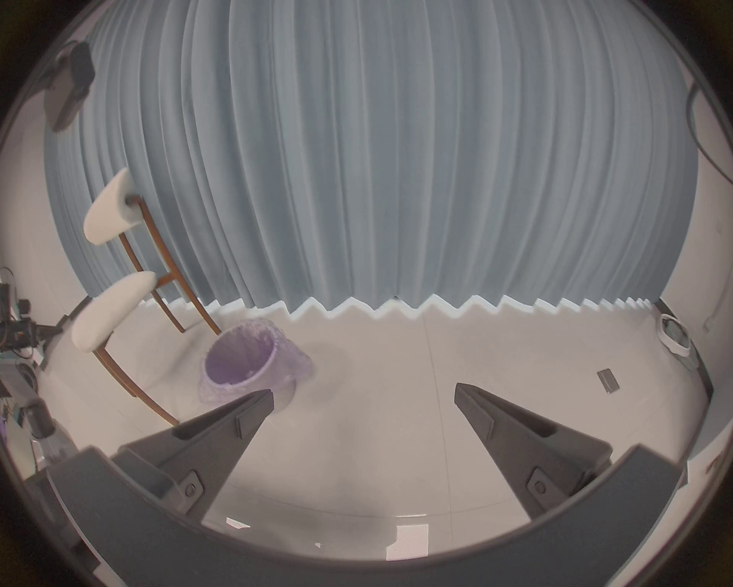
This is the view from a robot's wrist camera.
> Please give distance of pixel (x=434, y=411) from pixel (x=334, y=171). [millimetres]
843 millimetres.
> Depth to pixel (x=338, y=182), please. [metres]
0.635 metres.
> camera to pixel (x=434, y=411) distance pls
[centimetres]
53.1 centimetres.
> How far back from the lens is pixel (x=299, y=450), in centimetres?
45.7 centimetres.
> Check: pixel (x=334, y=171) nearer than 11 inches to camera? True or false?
False.
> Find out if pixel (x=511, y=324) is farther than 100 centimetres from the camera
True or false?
False.
